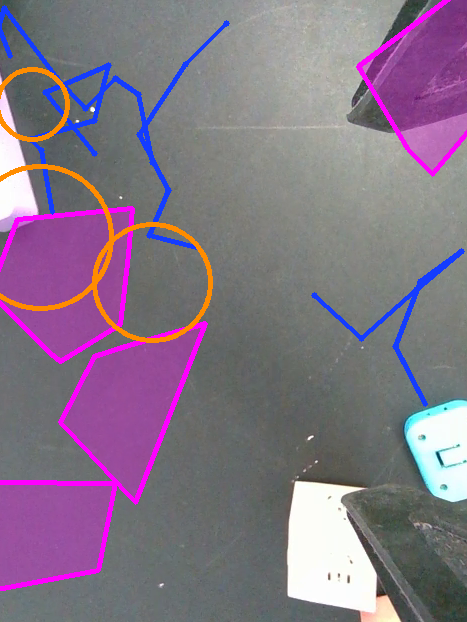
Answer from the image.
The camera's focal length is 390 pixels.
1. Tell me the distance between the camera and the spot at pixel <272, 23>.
about 0.298 m
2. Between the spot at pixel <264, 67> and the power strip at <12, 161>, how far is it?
about 0.228 m
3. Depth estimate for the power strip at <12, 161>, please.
about 0.340 m
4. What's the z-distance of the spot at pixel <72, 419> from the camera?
about 0.367 m
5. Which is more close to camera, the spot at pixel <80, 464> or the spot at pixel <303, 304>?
the spot at pixel <303, 304>
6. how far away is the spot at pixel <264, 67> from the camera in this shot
about 0.302 m
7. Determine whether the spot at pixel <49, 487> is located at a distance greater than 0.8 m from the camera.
no
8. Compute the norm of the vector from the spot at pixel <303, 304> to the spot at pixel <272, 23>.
about 0.218 m
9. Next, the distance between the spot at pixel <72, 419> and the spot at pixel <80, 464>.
about 0.044 m
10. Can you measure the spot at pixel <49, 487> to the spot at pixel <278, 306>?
about 0.285 m
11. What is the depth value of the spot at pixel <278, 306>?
about 0.315 m
